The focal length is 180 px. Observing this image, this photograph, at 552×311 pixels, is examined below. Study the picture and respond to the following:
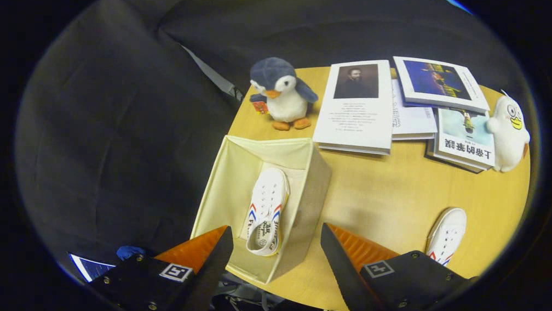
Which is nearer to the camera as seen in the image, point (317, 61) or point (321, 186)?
point (321, 186)

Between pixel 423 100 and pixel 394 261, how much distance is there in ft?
1.238

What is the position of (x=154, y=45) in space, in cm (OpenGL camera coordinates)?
(-58.1, 60.4, -54.1)

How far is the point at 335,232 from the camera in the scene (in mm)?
123

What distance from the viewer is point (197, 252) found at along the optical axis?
9.5 cm

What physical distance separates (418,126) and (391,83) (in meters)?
0.127

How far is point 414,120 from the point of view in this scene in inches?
11.36

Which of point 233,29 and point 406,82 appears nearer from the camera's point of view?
point 406,82

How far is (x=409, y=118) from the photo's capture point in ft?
0.977

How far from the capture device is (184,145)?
85.0 centimetres

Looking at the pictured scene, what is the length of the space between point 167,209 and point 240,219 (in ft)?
2.119

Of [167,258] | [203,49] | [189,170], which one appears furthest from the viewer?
[189,170]

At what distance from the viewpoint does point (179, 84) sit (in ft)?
2.417

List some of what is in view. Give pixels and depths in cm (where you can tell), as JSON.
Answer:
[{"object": "table", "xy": [386, 199], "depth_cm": 32.3}, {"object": "box", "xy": [227, 183], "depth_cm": 37.6}, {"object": "white plush toy", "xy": [509, 131]}, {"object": "plush penguin", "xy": [282, 90], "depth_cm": 35.9}]

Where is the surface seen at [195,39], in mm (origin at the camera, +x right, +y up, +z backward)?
(-378, 629, -611)

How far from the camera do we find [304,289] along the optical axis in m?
0.315

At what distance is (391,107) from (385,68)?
0.484 ft

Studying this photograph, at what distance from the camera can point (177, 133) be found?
31.52 inches
